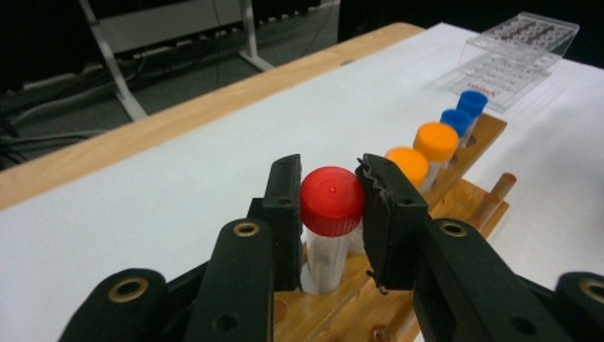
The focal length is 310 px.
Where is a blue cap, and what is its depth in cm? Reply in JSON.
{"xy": [472, 99], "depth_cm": 19.5}
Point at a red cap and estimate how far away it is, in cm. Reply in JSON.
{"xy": [332, 195], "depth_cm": 9.2}
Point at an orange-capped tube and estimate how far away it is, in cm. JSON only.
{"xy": [408, 158], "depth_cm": 14.4}
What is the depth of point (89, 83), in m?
1.665
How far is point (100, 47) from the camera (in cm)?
133.9
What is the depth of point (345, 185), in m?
0.094
